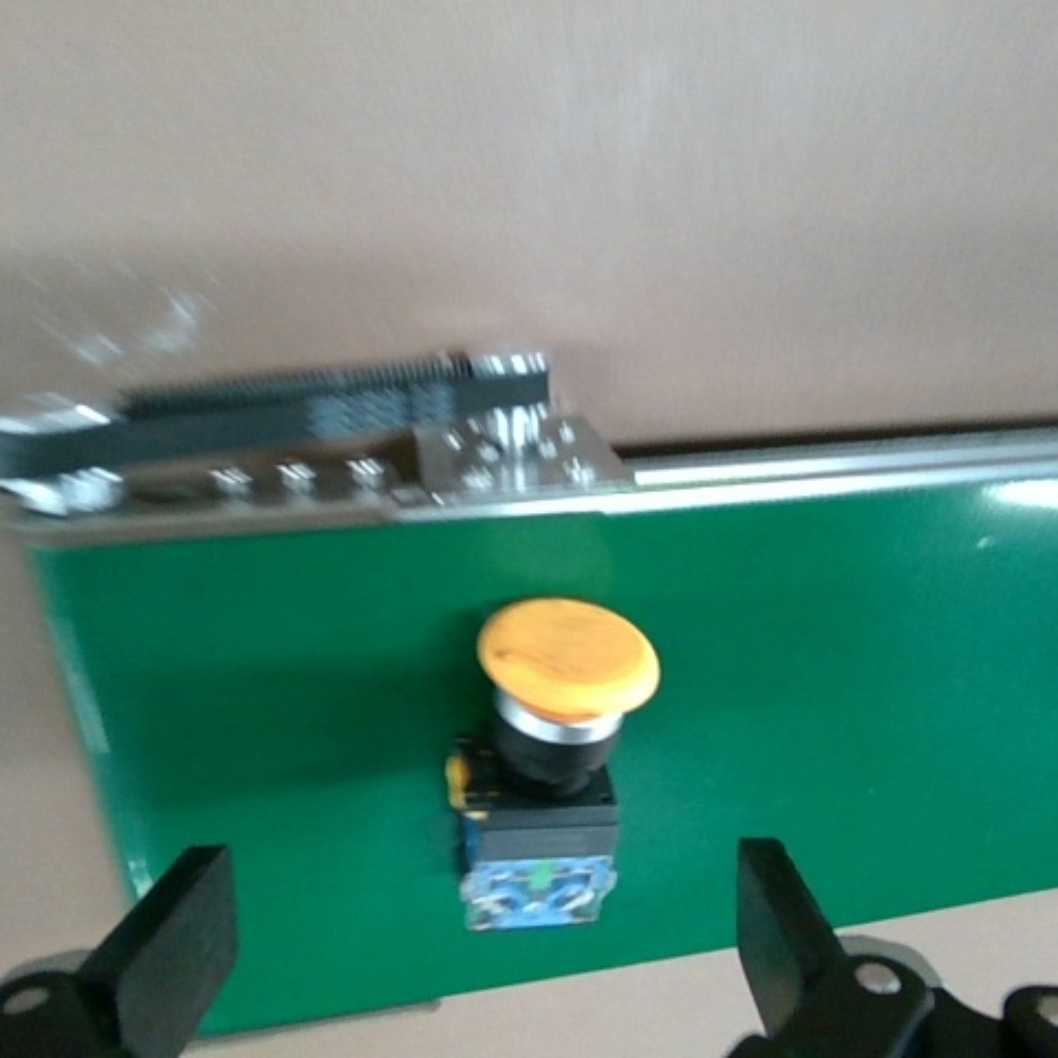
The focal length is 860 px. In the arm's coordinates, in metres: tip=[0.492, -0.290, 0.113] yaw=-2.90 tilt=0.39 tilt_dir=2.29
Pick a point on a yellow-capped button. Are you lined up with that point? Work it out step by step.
Yellow-capped button: pixel (552, 761)
Going straight down, the gripper lands at: (462, 706)
Error right in the image ≈ 0.019 m
Error up in the image ≈ -0.003 m
Image right, in the arm's axes = (cos(yaw), sin(yaw)) = (cos(-2.90), sin(-2.90)) = (-0.971, -0.239)
Image up, in the arm's axes = (-sin(yaw), cos(yaw)) = (0.239, -0.971)
Move = error right * image right + error up * image up = 0.019 * (-0.971, -0.239) + (-0.003) * (0.239, -0.971) = (-0.019, -0.002) m
New position = tip + move = (0.492, -0.290) + (-0.019, -0.002) = (0.473, -0.292) m
Length of the move = sqrt((-0.019)^2 + (-0.002)^2) = 0.019 m
Lined up (within 0.02 m)? 0.019 < 0.02, so yes
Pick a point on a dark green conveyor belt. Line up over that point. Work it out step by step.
Dark green conveyor belt: pixel (933, 704)
Going straight down, the gripper lands at: (462, 706)
Error right in the image ≈ 0.131 m
Error up in the image ≈ -0.018 m
Image right, in the arm's axes = (cos(yaw), sin(yaw)) = (cos(-2.90), sin(-2.90)) = (-0.971, -0.239)
Image up, in the arm's axes = (-sin(yaw), cos(yaw)) = (0.239, -0.971)
Move = error right * image right + error up * image up = 0.131 * (-0.971, -0.239) + (-0.018) * (0.239, -0.971) = (-0.132, -0.014) m
New position = tip + move = (0.492, -0.290) + (-0.132, -0.014) = (0.360, -0.304) m
Length of the move = sqrt((-0.132)^2 + (-0.014)^2) = 0.133 m
Lined up already (within 0.02 m)? 0.133 >= 0.02, so no
